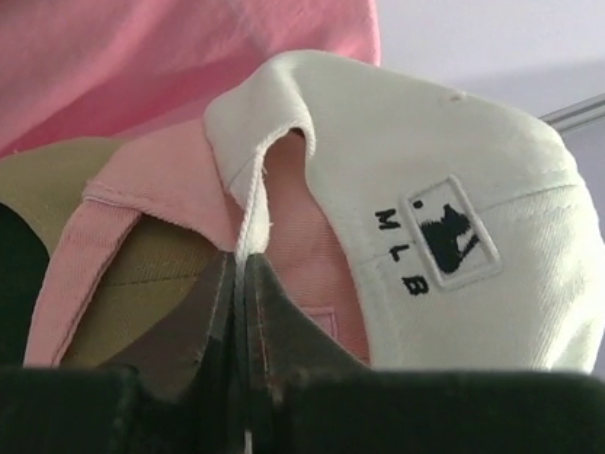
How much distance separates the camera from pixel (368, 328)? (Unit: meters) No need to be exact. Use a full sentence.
Pixel (368, 328) has a depth from the camera of 0.15 m.
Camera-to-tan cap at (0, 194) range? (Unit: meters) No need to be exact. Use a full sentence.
The tan cap at (0, 194) has a depth from the camera of 0.18 m.
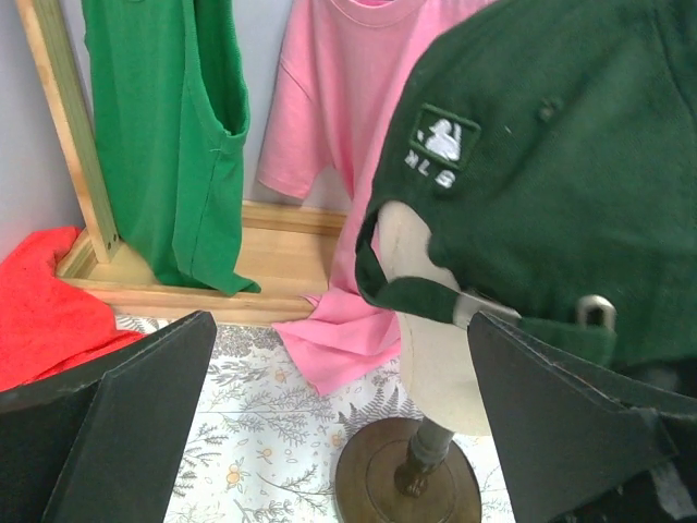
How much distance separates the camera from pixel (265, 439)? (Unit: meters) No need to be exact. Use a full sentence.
Pixel (265, 439) has a depth from the camera of 0.47 m.
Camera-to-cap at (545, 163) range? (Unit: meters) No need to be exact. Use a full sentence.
The cap at (545, 163) has a depth from the camera of 0.13 m.
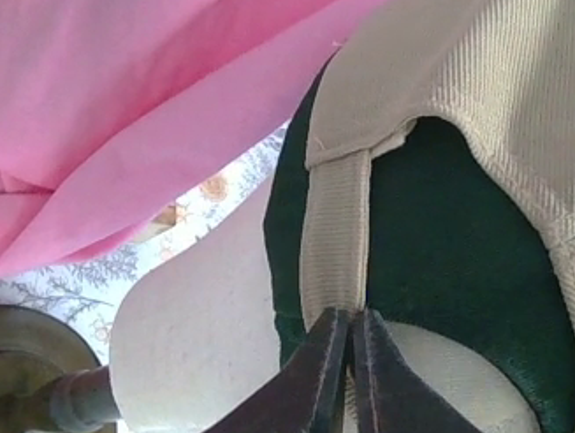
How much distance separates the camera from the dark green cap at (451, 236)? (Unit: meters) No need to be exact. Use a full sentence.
The dark green cap at (451, 236) has a depth from the camera of 0.14 m.
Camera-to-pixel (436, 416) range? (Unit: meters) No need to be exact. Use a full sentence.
Pixel (436, 416) has a depth from the camera of 0.08 m.
